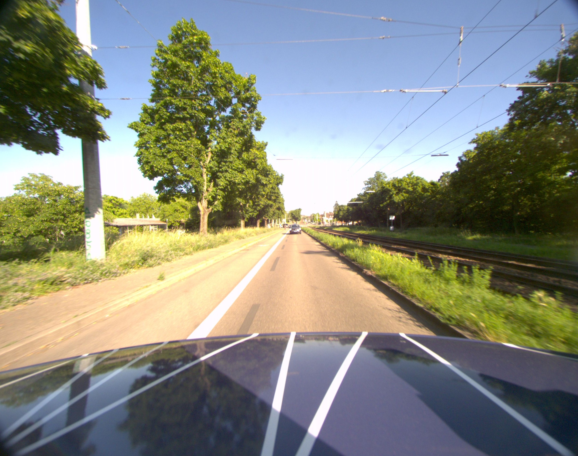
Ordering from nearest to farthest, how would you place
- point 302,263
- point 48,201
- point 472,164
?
point 302,263 → point 472,164 → point 48,201

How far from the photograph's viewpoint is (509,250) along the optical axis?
975cm

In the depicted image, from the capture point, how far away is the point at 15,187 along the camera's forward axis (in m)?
25.1

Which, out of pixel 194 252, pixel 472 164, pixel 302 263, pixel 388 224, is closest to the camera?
pixel 302 263

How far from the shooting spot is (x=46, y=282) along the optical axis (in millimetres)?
4914

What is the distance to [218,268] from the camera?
876 centimetres

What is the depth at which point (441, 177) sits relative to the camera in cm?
3872

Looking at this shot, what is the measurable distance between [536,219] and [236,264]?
1198 inches

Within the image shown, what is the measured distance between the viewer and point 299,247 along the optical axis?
14.7 meters

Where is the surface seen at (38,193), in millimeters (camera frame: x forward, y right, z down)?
(23136, -26688, -3705)

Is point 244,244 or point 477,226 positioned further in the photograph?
point 477,226

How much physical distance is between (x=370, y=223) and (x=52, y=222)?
70489mm

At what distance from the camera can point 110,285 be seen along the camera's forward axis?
5866 mm

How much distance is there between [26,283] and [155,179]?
34.2 feet

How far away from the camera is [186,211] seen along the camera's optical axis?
157 feet

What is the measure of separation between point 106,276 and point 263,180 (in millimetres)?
12656

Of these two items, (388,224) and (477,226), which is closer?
(477,226)

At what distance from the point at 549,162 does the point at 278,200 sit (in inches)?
1374

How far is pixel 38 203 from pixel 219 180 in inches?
923

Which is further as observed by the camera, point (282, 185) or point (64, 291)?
point (282, 185)

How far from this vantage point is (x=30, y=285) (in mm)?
4773

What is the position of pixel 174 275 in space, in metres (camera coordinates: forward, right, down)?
(7.01, -3.72, 1.57)

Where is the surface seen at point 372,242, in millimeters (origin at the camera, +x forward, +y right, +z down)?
(18334, 7262, 1235)
